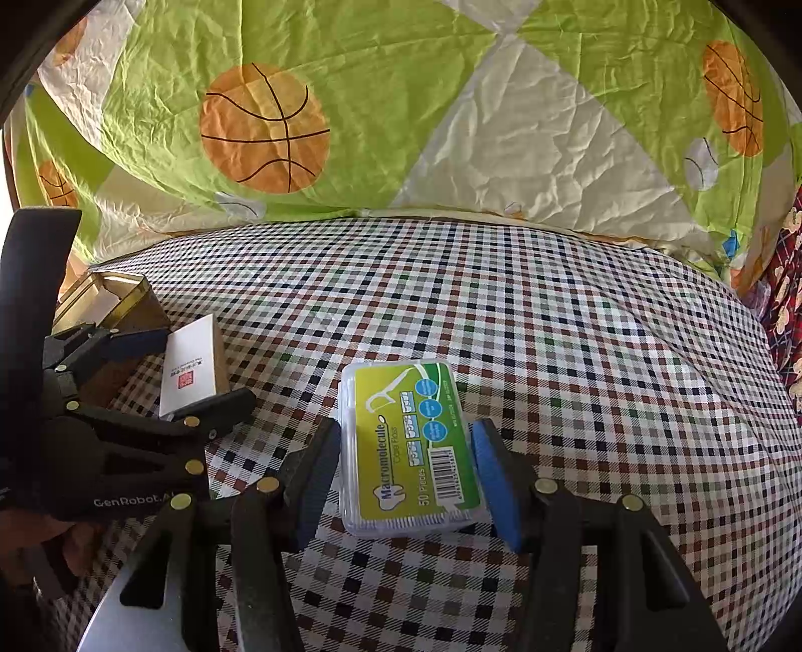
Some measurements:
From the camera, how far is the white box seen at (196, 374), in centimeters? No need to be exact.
14
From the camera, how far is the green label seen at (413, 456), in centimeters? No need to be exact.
11
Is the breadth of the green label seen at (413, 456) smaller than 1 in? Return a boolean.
false
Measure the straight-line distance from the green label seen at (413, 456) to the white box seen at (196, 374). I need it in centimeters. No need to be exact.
13
